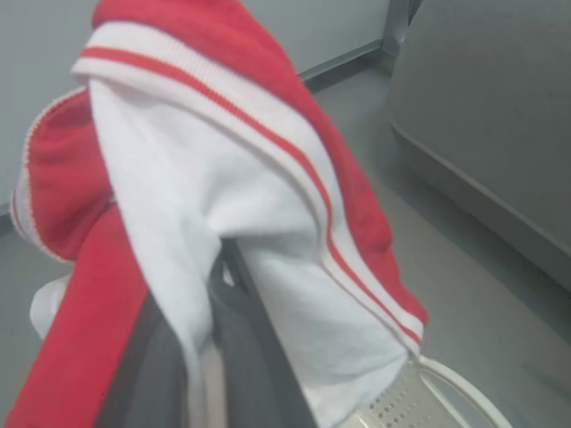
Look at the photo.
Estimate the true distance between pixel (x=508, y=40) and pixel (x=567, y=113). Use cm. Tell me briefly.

From pixel (x=508, y=40) to pixel (x=567, y=113) it is 8.2 cm.

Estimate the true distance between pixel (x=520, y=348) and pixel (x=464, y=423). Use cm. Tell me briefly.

From pixel (x=520, y=348) to pixel (x=464, y=423) it is 21.8 cm.

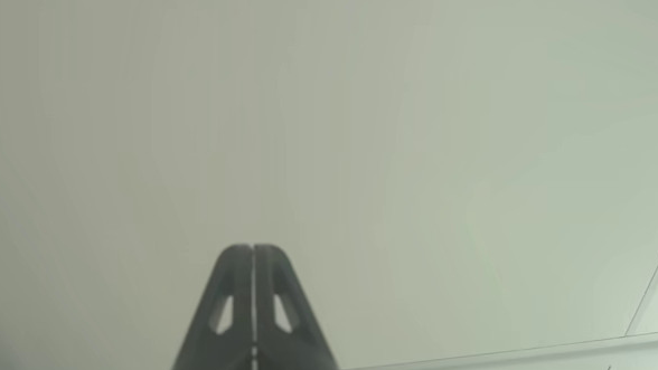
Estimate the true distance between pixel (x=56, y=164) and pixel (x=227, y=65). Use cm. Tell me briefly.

From pixel (x=56, y=164) to pixel (x=227, y=65) it is 25.3 cm.

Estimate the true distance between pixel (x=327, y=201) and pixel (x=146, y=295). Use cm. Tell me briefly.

From pixel (x=327, y=201) to pixel (x=146, y=295) it is 31.4 cm.

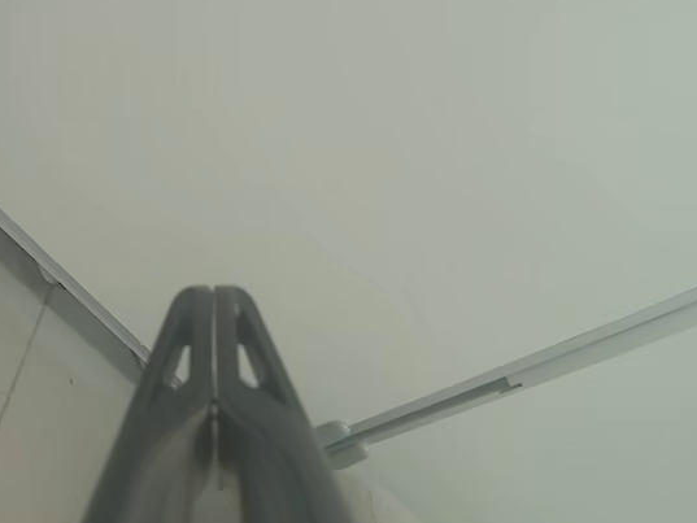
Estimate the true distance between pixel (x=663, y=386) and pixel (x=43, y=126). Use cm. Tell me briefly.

From pixel (x=663, y=386) to pixel (x=43, y=126) it is 92.3 cm.

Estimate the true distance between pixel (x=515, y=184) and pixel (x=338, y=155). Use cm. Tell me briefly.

From pixel (x=515, y=184) to pixel (x=338, y=155) it is 20.4 cm.

